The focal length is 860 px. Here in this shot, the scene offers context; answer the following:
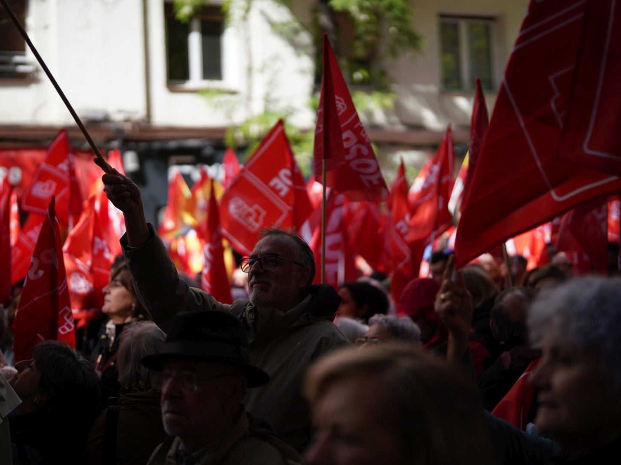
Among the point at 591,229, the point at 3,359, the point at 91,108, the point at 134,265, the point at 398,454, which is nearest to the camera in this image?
the point at 398,454

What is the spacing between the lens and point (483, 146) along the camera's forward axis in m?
3.43

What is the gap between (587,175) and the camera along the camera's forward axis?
321 cm

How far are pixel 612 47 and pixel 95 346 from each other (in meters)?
3.90

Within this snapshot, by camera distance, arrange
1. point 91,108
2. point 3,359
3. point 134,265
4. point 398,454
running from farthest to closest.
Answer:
point 91,108
point 3,359
point 134,265
point 398,454

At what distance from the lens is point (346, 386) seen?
171 centimetres

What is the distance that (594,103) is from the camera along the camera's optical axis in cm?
327

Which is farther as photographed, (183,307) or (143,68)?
(143,68)

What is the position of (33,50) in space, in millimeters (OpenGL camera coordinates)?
(-1026, 676, -3156)

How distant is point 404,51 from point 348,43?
1.10 metres

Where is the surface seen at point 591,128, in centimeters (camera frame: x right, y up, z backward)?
(104, 39, -320)

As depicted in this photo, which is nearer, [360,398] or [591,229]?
[360,398]

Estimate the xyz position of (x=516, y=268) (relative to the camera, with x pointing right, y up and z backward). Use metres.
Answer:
(2.08, -0.36, -8.69)

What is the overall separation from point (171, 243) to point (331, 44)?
647 centimetres

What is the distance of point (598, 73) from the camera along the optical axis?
10.9 ft

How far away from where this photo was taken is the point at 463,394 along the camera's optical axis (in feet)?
5.64

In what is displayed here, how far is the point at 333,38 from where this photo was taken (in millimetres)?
16432

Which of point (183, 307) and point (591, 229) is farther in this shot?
point (591, 229)

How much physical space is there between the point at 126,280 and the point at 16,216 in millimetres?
4678

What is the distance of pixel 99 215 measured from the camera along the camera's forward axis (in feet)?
27.5

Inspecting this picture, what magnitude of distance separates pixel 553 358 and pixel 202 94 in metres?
14.3

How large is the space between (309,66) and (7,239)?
990 cm

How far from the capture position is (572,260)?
22.9ft
